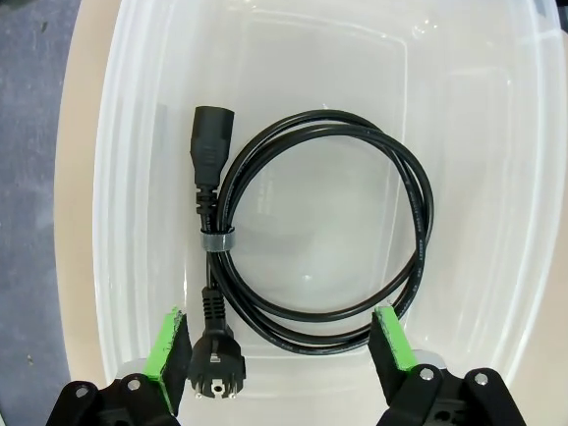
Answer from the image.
How far into the scene is the surface at column 462, row 317, counting from the camera (millimetres)?
Answer:
205 mm
Give me the range from the camera to the surface at column 299, row 187. (Unit: millimetres)
Answer:
239 mm
How much distance separates the camera from the surface at column 481, row 83 (millimetres)?
Answer:
192 mm
